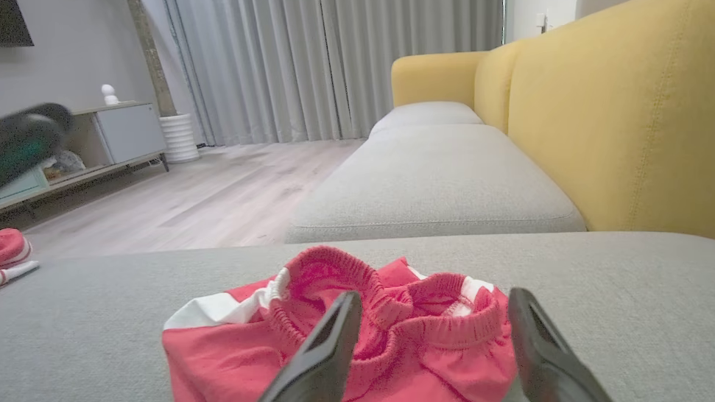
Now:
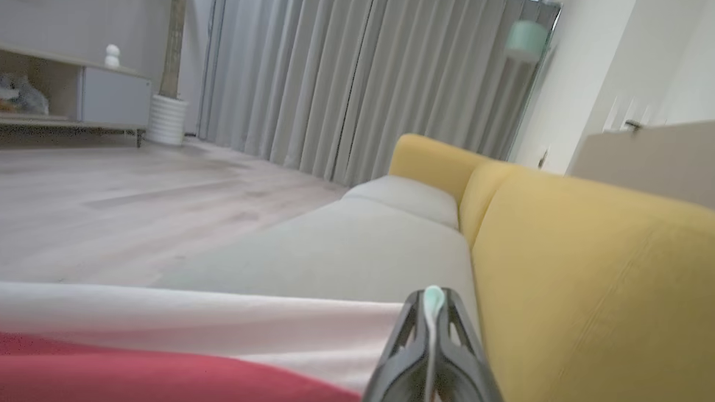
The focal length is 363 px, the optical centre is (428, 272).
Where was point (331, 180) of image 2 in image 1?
[341, 138]
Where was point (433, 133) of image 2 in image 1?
[421, 52]
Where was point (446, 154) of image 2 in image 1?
[443, 64]
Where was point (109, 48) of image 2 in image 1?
[104, 89]
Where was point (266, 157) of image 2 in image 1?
[275, 140]
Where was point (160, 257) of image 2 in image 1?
[246, 241]
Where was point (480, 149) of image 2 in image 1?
[473, 49]
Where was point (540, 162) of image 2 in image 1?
[542, 28]
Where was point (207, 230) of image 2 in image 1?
[267, 211]
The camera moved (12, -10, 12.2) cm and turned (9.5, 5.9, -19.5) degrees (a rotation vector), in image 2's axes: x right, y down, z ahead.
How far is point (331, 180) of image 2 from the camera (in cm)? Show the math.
In image 1: (341, 138)
Lens distortion: small
With the camera's turn undone = (341, 138) rotated by (-9.5, -5.9, 19.5) degrees = (346, 173)
Disparity in x = 346 - 331 = 15 px
Pixels from centre = 346 - 428 = -82 px
Depth = (focal length · move right - pixels from centre · move ahead) / disparity = (363 · 12 - (-82) · 12.2) / 15 = (4356 - (-1000.4)) / 15 = 5356.4 / 15 = 357.1 cm
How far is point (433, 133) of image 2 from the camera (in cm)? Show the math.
In image 1: (421, 52)
Lens distortion: small
With the camera's turn undone = (421, 52) rotated by (-9.5, -5.9, 19.5) degrees = (445, 130)
Disparity in x = 445 - 433 = 12 px
Pixels from centre = 445 - 428 = 17 px
Depth = (focal length · move right - pixels from centre · move ahead) / disparity = (363 · 12 - 17 · 12.2) / 12 = (4356 - 207.4) / 12 = 4148.6 / 12 = 345.7 cm
